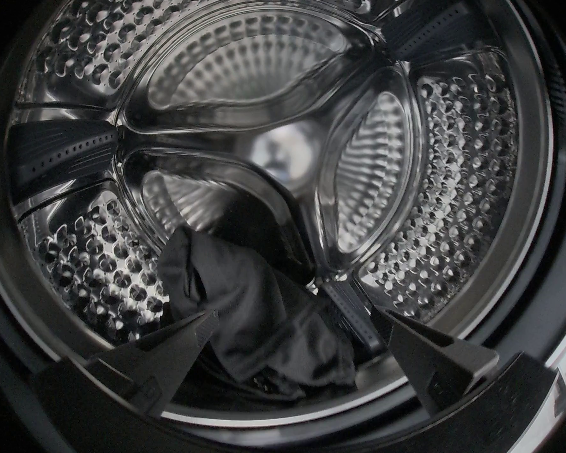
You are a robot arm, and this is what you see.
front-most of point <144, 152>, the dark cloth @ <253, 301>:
The dark cloth @ <253, 301>.
